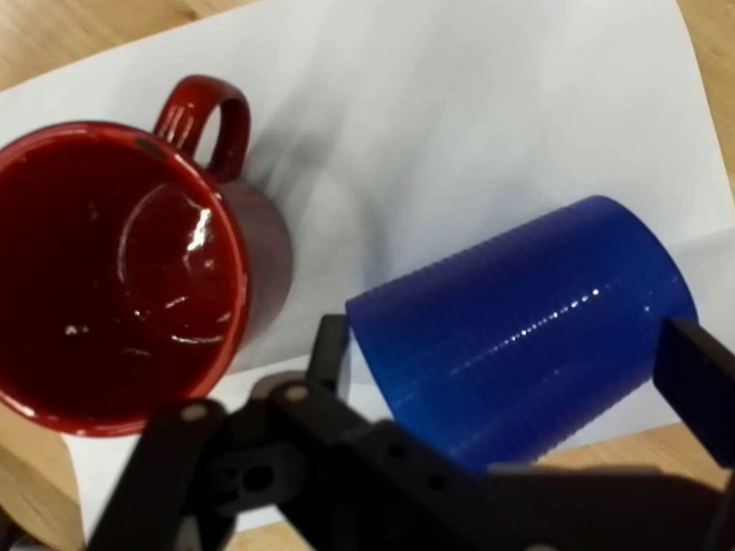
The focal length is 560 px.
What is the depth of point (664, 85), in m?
0.22
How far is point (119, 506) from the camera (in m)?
0.08
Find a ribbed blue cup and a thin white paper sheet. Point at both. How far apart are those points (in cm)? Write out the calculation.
Ribbed blue cup: pixel (507, 337), depth ≈ 15.4 cm
Thin white paper sheet: pixel (456, 113), depth ≈ 23.1 cm
Offset across the image ≈ 8.4 cm
Depth offset = 23.1 - 15.4 = 7.7 cm
Total distance = √(offset across the image² + depth offset²) = √(8.4² + 7.7²) = 11.4 cm
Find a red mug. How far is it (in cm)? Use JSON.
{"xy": [115, 274], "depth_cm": 23.3}
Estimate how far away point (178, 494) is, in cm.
8.5
